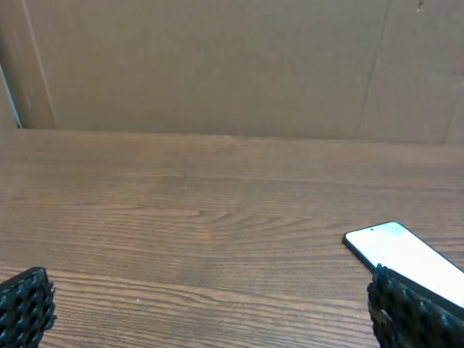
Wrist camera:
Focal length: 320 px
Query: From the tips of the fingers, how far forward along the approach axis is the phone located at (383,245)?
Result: about 19.0 cm
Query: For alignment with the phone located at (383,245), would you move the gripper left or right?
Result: right
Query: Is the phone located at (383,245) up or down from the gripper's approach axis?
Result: down
